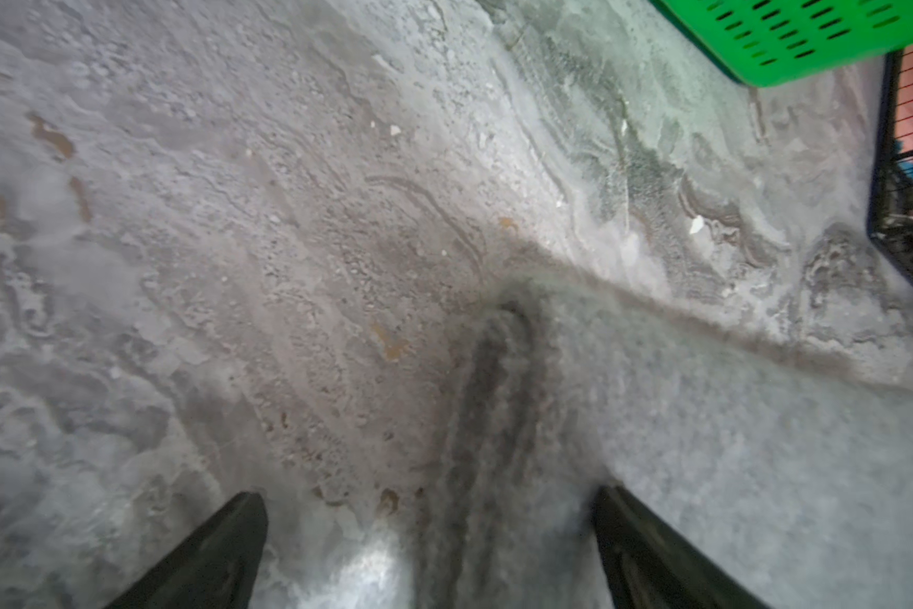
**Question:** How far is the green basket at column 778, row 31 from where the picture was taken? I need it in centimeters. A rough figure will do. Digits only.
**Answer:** 15

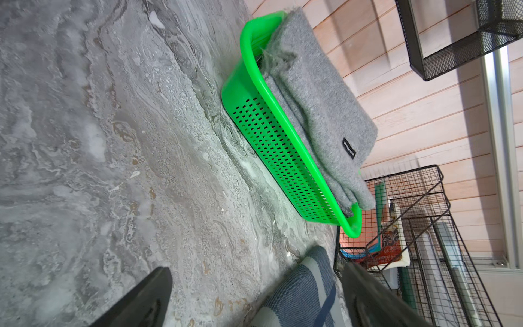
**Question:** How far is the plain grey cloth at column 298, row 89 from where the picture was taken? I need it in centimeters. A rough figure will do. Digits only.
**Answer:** 21

